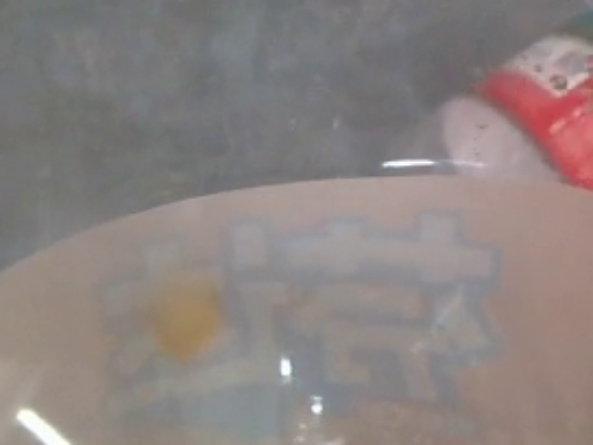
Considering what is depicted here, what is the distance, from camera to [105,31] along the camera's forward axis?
336 mm

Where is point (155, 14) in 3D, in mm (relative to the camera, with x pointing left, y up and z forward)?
(53, 80, 340)

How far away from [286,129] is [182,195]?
47 millimetres

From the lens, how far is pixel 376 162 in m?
0.327

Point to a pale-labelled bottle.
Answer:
(358,378)

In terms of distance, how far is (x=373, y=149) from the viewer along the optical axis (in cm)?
32.9

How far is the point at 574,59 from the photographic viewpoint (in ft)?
0.927

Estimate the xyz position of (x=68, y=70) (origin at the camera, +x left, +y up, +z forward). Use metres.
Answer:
(0.083, 0.056, 0.330)

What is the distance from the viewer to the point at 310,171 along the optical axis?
0.325m

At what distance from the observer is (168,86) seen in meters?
0.331

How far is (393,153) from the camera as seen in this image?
329mm

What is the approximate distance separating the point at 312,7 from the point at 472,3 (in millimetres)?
66

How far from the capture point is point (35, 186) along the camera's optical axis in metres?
0.316
